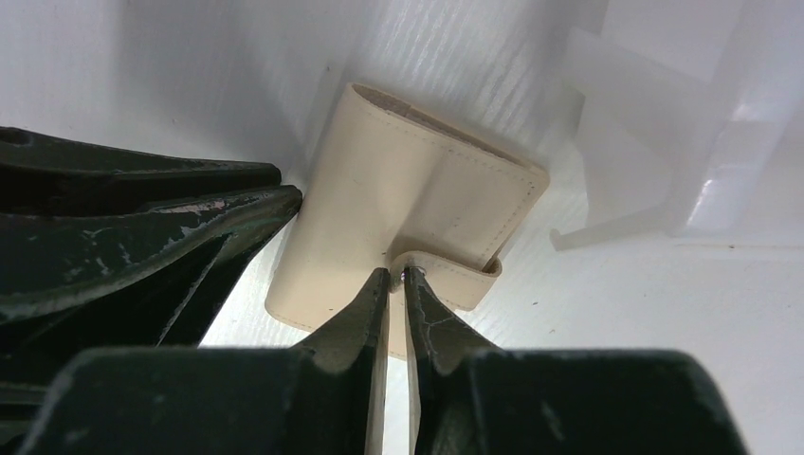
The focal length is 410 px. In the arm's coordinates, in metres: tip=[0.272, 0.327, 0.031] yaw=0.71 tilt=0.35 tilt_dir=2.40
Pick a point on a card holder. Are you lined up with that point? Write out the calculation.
Card holder: at (420, 199)
Going straight down, the gripper lands at: (396, 269)
Offset right in the image: about 0.008 m
Offset up in the image: about 0.028 m
Image right, in the arm's axes = (cos(yaw), sin(yaw)) = (cos(0.71), sin(0.71)) = (0.758, 0.652)
Image up, in the arm's axes = (-sin(yaw), cos(yaw)) = (-0.652, 0.758)
Move = offset right * image right + offset up * image up = 0.008 * (0.758, 0.652) + 0.028 * (-0.652, 0.758) = (-0.012, 0.026) m
Target = tip + move = (0.272, 0.327) + (-0.012, 0.026) = (0.260, 0.353) m
Length of the move = sqrt((-0.012)^2 + 0.026^2) = 0.029 m
Lined up (within 0.02 m)? 0.029 >= 0.02, so no
